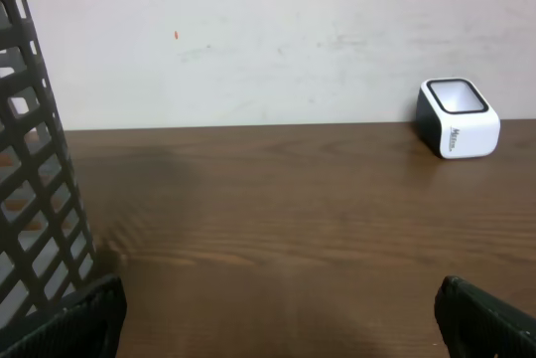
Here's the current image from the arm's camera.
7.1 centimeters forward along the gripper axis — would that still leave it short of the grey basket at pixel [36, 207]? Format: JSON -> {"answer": true}
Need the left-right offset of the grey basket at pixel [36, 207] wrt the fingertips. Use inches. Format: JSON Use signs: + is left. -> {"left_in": 5.8}
